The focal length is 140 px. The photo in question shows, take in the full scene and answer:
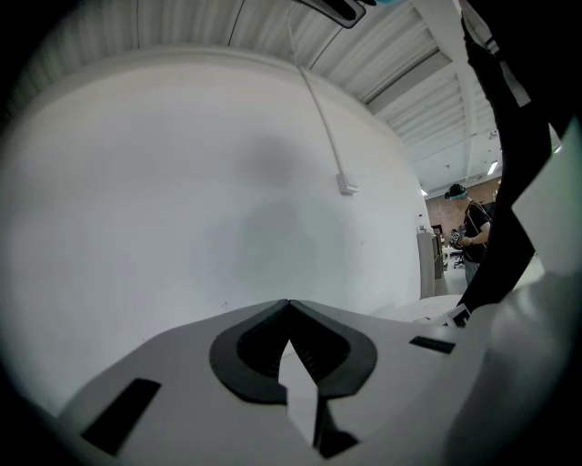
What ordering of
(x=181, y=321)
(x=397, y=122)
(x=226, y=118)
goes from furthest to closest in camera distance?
(x=397, y=122) > (x=226, y=118) > (x=181, y=321)

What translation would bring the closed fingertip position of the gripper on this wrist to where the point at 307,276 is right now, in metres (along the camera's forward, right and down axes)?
(0.304, 0.044, 0.084)

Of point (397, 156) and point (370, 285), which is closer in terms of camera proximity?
point (370, 285)

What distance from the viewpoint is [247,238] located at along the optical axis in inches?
13.87

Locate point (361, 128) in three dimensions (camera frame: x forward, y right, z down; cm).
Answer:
(83.2, 53.5, -79.0)

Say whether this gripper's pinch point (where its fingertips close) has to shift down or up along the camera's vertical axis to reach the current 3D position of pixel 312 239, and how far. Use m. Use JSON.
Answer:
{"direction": "up", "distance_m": 0.029}

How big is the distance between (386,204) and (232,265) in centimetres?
90.2

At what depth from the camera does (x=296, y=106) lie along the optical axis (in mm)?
540

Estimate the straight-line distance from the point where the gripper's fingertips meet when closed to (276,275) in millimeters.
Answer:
273

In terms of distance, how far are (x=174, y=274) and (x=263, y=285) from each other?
0.224m

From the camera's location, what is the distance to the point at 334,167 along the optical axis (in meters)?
0.563

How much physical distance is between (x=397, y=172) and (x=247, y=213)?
4.494ft

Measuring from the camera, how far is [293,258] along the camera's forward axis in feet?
1.320

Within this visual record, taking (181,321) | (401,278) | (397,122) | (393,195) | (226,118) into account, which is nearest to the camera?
(181,321)

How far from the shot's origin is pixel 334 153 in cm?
58.8

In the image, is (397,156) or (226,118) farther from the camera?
(397,156)

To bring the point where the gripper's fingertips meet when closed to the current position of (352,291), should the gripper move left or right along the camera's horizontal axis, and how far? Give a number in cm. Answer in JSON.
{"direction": "right", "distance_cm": 23.5}

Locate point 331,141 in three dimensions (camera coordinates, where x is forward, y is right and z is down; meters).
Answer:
(0.597, 0.201, -0.453)

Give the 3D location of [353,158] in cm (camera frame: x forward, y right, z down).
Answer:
(65.9, 33.9, -40.1)

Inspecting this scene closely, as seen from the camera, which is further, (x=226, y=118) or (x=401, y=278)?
(x=401, y=278)

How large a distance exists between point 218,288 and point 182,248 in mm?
132

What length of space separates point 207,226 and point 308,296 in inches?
13.84

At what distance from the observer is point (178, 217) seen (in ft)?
0.923

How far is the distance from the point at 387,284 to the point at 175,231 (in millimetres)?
926

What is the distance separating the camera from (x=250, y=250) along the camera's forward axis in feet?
1.149

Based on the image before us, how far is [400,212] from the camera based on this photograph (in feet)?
2.806

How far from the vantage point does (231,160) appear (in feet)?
1.194
